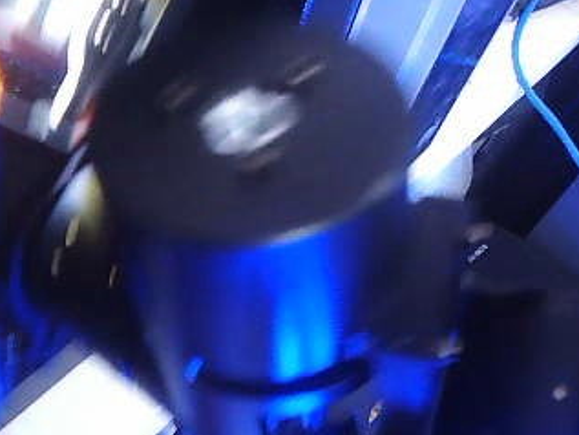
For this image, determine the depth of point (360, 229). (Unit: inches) 5.6 inches.
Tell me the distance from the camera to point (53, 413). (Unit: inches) 12.6 inches.
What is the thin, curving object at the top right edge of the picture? It looks like a blue cable or cord.
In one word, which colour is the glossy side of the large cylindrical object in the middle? Blue
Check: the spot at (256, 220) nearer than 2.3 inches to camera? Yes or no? No.
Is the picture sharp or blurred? The picture is blurred.
